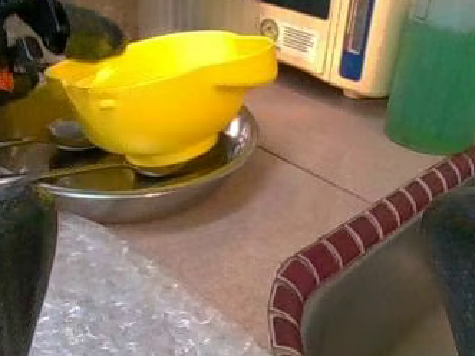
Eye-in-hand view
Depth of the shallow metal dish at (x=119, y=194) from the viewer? about 27.0 centimetres
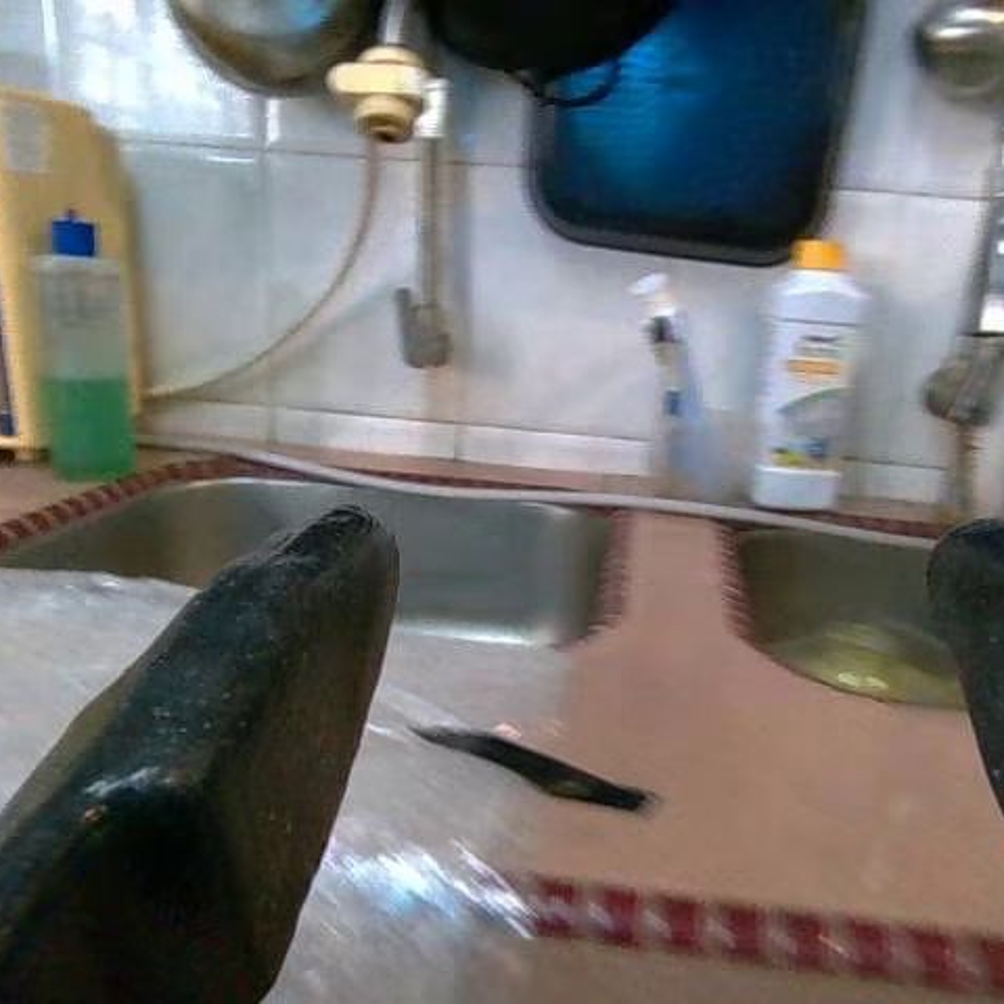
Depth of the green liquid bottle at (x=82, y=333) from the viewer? about 62.6 centimetres
